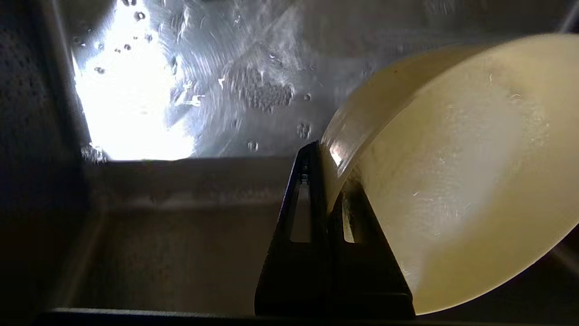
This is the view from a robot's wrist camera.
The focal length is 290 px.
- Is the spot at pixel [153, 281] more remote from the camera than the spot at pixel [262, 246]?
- No
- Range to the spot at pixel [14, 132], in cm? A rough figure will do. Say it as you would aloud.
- Seventeen centimetres
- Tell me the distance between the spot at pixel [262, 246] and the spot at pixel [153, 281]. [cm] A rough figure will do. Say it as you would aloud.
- Ten centimetres
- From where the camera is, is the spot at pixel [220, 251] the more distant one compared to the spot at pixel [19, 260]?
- Yes
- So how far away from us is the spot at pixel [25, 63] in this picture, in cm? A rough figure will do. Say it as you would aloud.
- Eighteen centimetres
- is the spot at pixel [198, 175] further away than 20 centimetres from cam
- Yes
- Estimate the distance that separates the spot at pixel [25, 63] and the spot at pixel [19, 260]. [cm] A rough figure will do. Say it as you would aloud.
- Twelve centimetres
